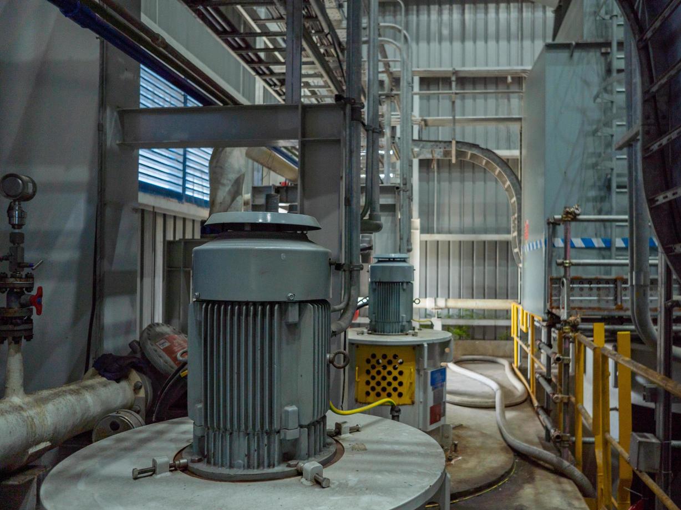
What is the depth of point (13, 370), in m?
2.410
